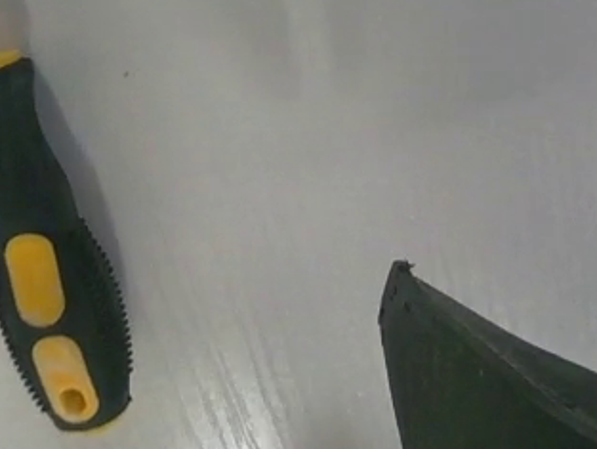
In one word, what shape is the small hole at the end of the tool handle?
Round
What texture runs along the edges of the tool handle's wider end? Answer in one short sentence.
Small ridges, like little teeth, run along its edges.
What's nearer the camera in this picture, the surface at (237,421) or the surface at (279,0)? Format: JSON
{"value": "surface at (279,0)"}
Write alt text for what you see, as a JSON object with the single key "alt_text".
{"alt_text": "A dark tool handle with yellow inserts lies on a pale surface at the left, with a dark pointed gripper finger at the lower right."}
